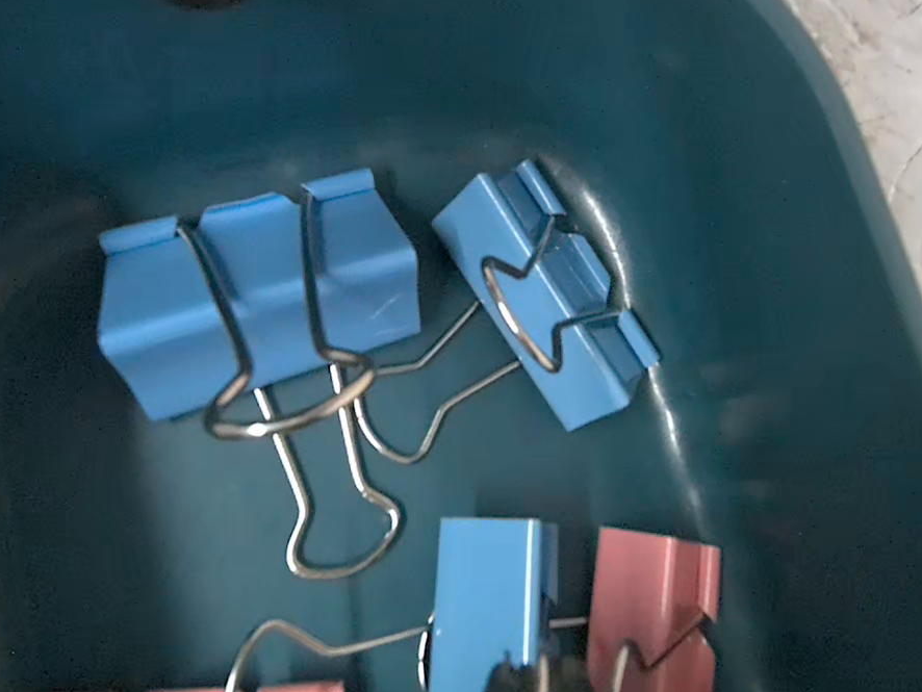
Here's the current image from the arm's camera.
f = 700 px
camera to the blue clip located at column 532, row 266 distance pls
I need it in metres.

0.14

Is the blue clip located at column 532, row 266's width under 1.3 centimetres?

No

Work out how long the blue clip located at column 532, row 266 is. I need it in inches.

2

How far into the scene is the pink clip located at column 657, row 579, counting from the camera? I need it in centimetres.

13

